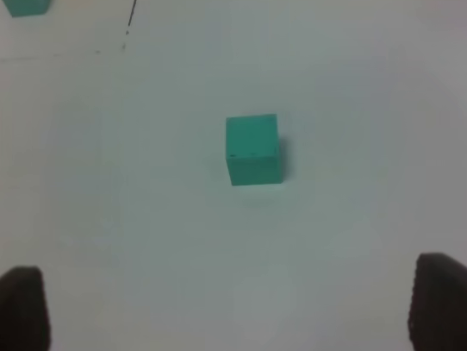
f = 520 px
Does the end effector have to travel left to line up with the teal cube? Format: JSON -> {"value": false}
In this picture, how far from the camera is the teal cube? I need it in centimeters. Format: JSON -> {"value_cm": 39.0}
